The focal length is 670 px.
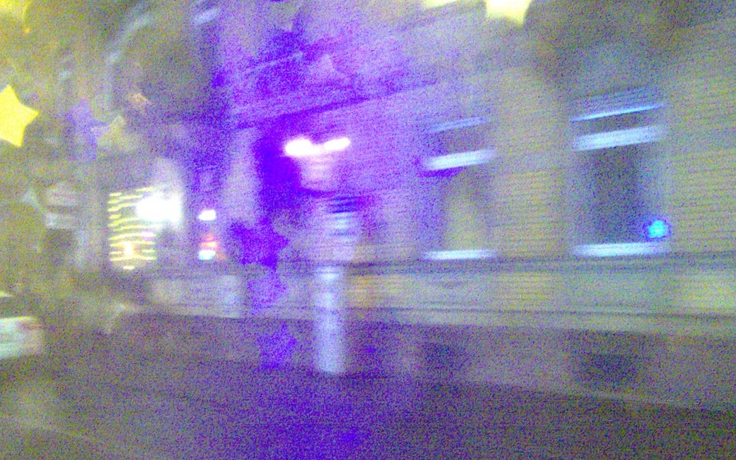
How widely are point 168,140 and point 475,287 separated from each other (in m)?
7.16

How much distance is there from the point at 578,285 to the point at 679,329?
4.14ft

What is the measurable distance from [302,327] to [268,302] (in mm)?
1177

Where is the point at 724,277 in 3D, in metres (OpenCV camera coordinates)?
(3.91, 0.52, 7.76)

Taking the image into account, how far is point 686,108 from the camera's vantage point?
8.18 m

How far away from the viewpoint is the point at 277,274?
11.7m

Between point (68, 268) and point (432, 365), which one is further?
point (68, 268)

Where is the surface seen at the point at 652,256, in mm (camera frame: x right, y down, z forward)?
(3385, 316, 8384)

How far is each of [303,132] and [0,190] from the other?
11.8 meters

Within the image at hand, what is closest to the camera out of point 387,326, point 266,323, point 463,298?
point 463,298

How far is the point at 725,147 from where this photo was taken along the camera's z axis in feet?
25.9

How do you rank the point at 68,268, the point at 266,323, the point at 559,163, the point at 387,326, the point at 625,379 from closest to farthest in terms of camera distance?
the point at 625,379 → the point at 559,163 → the point at 387,326 → the point at 266,323 → the point at 68,268

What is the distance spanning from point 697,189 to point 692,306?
4.22ft

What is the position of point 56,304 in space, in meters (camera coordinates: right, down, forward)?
(-8.11, 1.86, 16.89)

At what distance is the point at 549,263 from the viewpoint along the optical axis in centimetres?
885

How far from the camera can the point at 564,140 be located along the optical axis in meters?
9.01

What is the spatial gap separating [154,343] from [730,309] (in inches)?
408

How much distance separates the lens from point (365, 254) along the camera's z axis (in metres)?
10.7

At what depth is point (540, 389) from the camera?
8688mm

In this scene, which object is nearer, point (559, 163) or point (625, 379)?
point (625, 379)

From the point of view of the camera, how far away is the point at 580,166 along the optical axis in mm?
9062

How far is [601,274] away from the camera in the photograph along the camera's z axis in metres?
8.57

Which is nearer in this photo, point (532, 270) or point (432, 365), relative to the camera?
point (532, 270)
